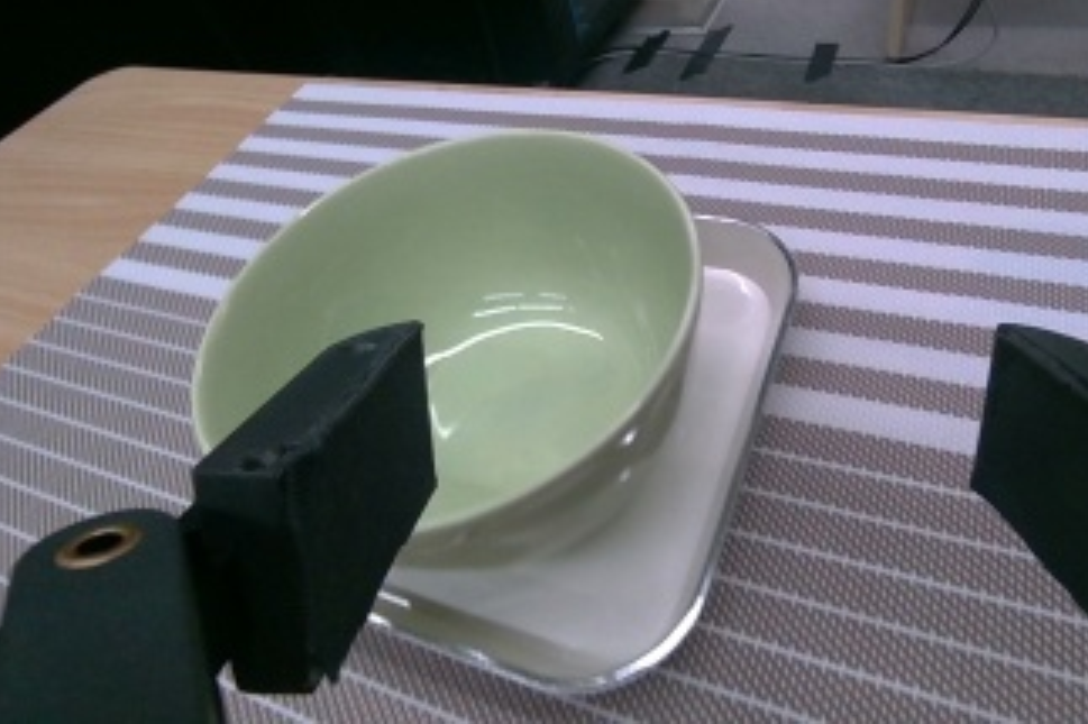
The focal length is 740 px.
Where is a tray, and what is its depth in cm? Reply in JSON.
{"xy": [570, 614], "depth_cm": 18.3}
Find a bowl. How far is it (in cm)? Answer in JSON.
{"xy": [510, 237], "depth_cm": 23.2}
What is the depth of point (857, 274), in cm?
24.3
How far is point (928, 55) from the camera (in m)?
1.437
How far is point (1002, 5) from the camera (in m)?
1.511
